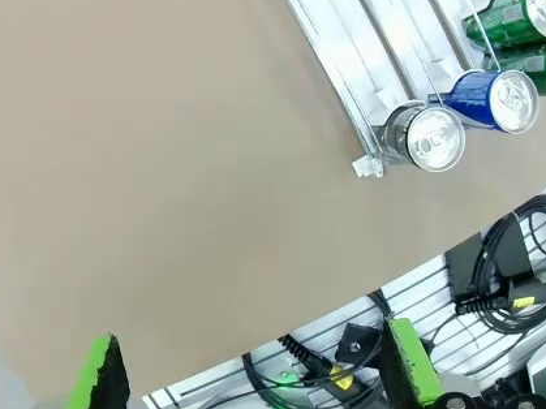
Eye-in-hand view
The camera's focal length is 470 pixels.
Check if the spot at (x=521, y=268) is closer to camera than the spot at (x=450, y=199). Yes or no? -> no
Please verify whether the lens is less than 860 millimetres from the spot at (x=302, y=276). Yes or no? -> yes
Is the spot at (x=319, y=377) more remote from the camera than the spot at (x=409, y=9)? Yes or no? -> yes
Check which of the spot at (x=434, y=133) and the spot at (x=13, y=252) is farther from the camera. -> the spot at (x=13, y=252)
